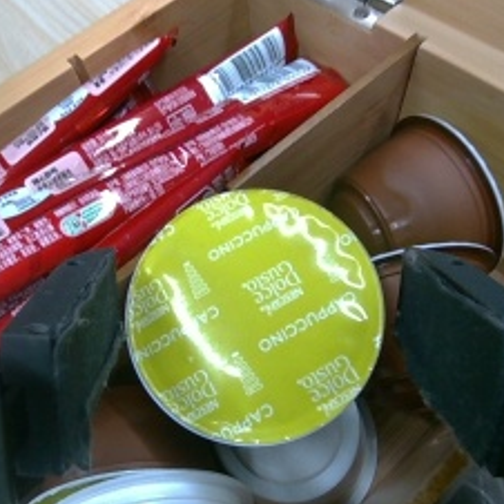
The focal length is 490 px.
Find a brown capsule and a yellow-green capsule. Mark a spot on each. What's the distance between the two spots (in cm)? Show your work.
Brown capsule: pixel (424, 190), depth ≈ 12.9 cm
Yellow-green capsule: pixel (257, 315), depth ≈ 9.8 cm
Difference across the image ≈ 5.6 cm
Depth difference = 12.9 - 9.8 = 3.1 cm
Distance = √(difference across the image² + depth difference²) = √(5.6² + 3.1²) = 6.4 cm
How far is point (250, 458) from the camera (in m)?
0.114
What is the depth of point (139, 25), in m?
0.150
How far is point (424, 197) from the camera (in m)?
0.129
